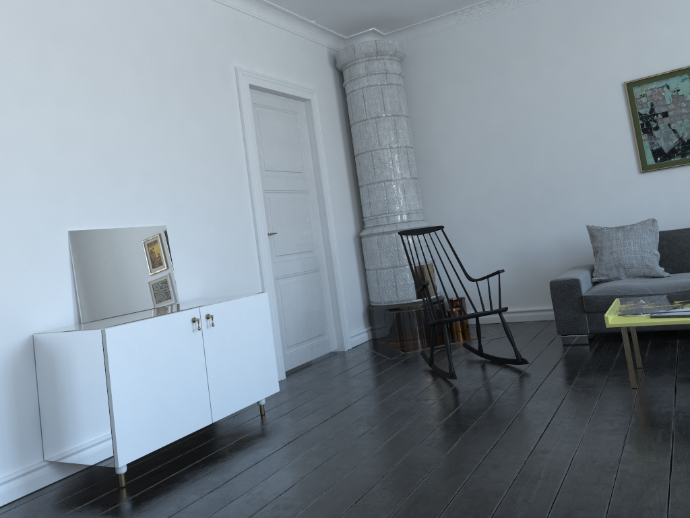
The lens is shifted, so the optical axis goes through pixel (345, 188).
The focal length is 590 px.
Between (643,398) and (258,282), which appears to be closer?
(643,398)

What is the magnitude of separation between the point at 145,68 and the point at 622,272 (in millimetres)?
3809

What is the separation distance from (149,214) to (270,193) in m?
1.37

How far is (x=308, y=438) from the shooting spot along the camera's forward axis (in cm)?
306

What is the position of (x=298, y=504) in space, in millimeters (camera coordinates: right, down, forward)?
(-177, 1213, 2275)

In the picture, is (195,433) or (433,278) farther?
(433,278)

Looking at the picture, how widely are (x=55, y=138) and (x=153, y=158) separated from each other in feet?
2.24

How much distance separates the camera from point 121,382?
272cm

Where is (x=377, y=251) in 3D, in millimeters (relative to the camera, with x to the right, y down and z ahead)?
(307, 604, 5690)

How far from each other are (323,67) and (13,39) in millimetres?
3243

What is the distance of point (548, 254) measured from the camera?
5547 mm

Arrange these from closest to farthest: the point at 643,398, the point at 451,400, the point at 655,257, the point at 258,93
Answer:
the point at 643,398
the point at 451,400
the point at 655,257
the point at 258,93

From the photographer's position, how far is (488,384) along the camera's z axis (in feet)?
11.8

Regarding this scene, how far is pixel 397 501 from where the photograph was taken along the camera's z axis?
219cm

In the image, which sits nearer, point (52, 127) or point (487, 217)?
point (52, 127)

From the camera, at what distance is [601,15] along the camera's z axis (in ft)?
17.5

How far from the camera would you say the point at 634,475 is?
83.6 inches

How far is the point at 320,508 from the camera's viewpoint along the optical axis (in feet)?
7.28

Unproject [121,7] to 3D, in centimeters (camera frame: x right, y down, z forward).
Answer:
(-144, -117, 383)

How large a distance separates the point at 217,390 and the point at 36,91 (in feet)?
6.21

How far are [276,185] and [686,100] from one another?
11.6 feet

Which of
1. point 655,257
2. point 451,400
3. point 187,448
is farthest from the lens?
point 655,257

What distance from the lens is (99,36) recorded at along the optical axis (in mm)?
3636
